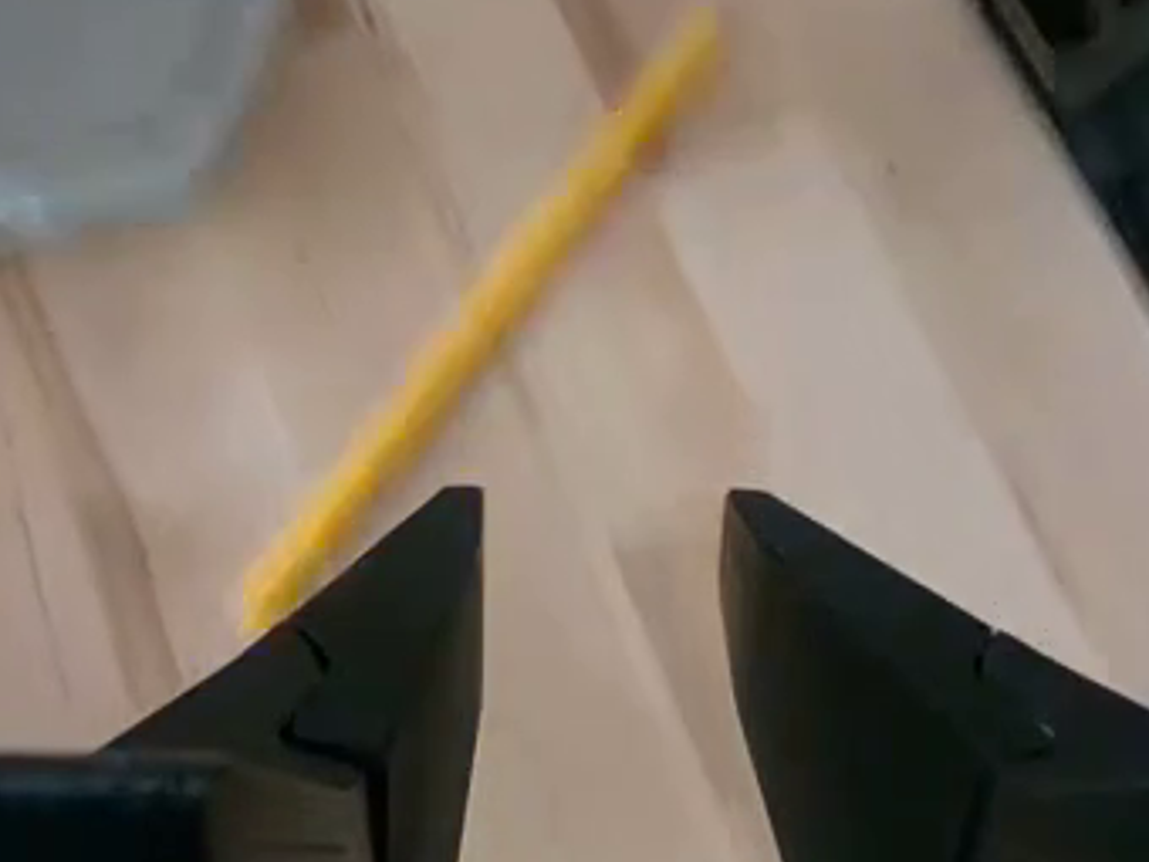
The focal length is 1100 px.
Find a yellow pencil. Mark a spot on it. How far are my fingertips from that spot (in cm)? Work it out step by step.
Where the fingertips would meet: pixel (622, 546), depth ≈ 11.0 cm
Yellow pencil: pixel (549, 231), depth ≈ 23.1 cm
Forward = object depth - fingertip depth = 23.1 - 11.0 = 12.1 cm
Right of the fingertips ≈ -0.4 cm
Down from the fingertips ≈ -4.5 cm
Distance = √(forward² + right² + down²) = √(12.1² + (-0.4)² + (-4.5)²) = 12.9 cm
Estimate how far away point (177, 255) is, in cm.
22.5
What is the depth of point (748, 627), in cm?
9.6
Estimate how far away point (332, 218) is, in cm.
23.1
